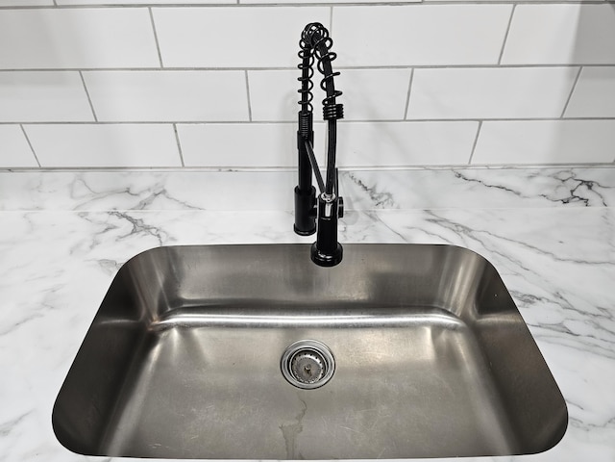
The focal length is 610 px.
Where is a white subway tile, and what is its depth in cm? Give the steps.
Location: (419, 34)
Edges: (332, 38), (505, 30)
Size in pixels = √((505 - 332)² + (38 - 30)²) = 173 px
Actual size ≈ 30.5 cm
Depth = focal length · actual size / size in pixels = 610 · 30.5 / 173 = 107.5 cm
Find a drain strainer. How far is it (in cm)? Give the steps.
Location: (307, 364)
Edges: (282, 363), (334, 365)
Size in pixels = √((334 - 282)² + (365 - 363)²) = 52 px
Actual size ≈ 10.2 cm
Depth = focal length · actual size / size in pixels = 610 · 10.2 / 52 = 119.7 cm
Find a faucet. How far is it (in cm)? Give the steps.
Location: (307, 163)
Edges: (315, 22), (321, 265)
Size in pixels = √((321 - 315)² + (265 - 22)²) = 243 px
Actual size ≈ 38.5 cm
Depth = focal length · actual size / size in pixels = 610 · 38.5 / 243 = 96.6 cm
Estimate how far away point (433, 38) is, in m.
1.085
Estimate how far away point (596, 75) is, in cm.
112.3
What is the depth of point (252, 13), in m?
1.058
